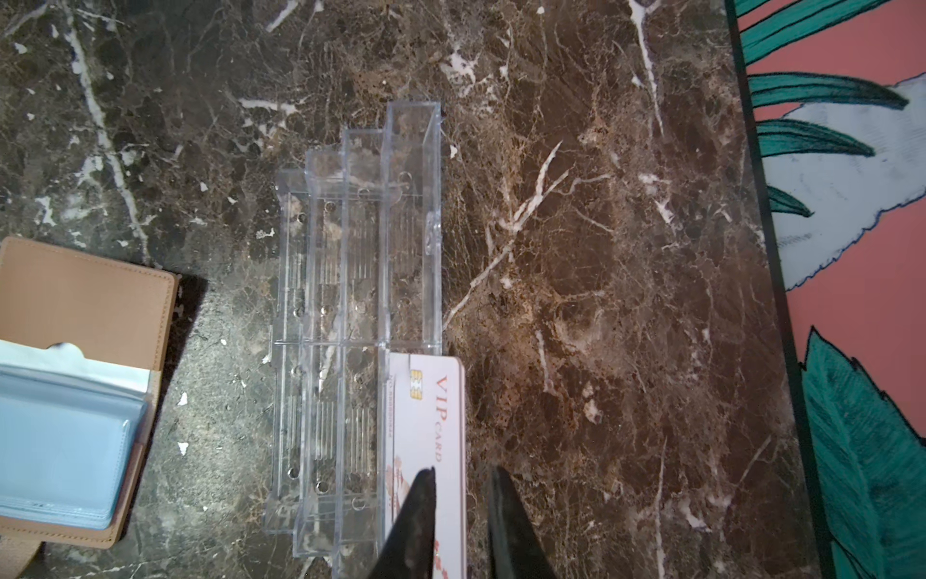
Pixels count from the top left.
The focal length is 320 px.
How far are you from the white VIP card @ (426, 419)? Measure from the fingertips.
Approximately 4.2 cm
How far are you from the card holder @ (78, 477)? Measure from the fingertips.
Approximately 24.9 cm
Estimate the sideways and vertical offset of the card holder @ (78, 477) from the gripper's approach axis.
22.4 cm left / 8.6 cm down
